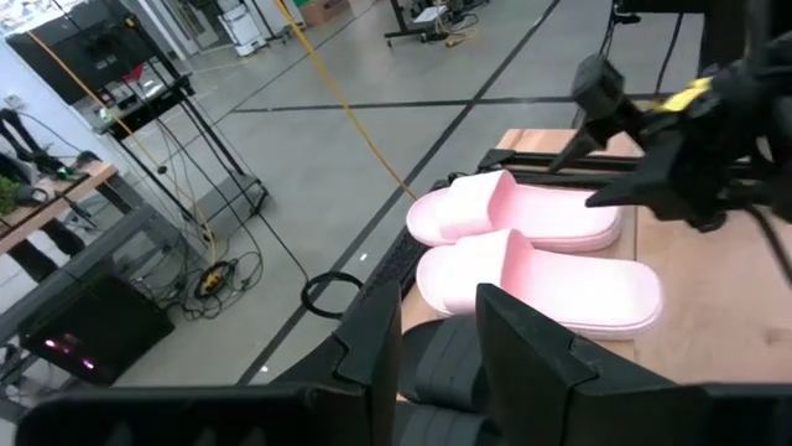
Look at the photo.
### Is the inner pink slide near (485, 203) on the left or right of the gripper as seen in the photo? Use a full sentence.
Relative to my fingers, the inner pink slide near (485, 203) is on my right.

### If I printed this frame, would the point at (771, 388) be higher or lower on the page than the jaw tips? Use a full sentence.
In the frame, the point at (771, 388) appears lower than the jaw tips.

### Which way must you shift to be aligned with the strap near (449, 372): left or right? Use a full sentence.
The lateral correction needed for the strap near (449, 372) is to the right.

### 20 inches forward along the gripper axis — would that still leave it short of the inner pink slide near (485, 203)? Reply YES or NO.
NO

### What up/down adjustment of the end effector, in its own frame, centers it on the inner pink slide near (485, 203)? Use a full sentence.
The gripper's vertical error to the inner pink slide near (485, 203), expressed in its own frame, is 0.080 metres down.

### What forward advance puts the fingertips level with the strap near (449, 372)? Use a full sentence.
Looking down the gripper's axis, the fingertips are behind the strap near (449, 372) by 0.176 metres.

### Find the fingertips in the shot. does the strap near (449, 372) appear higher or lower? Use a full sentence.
The strap near (449, 372) is lower in the shot.

